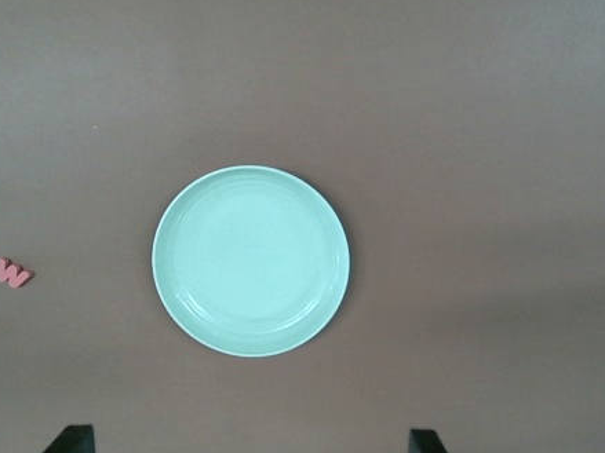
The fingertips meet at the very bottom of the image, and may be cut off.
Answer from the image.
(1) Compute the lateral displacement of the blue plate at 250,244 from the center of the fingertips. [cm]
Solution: left 2.8 cm
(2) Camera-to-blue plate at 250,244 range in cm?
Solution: about 55.4 cm
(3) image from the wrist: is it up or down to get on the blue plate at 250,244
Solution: up
